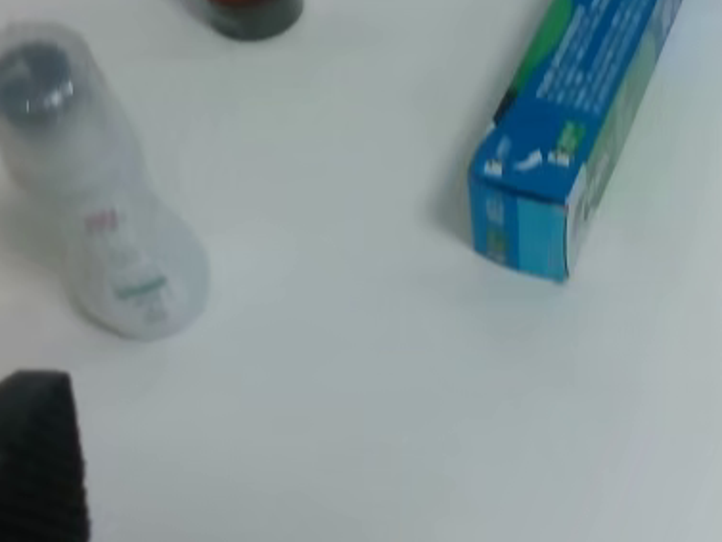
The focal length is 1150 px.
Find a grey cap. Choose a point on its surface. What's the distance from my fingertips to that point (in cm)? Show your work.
Where the fingertips would meet: pixel (526, 462), depth ≈ 12.0 cm
Grey cap: pixel (35, 81), depth ≈ 34.4 cm
Ahead = object depth - fingertip depth = 34.4 - 12.0 = 22.4 cm
Right of the fingertips ≈ -13.7 cm
Down from the fingertips ≈ -5.6 cm
Distance = sqrt(ahead^2 + right^2 + down^2) = sqrt(22.4^2 + (-13.7)^2 + (-5.6)^2) = 26.8 cm
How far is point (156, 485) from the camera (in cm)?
43.1
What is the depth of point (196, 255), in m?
0.463
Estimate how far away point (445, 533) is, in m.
0.414
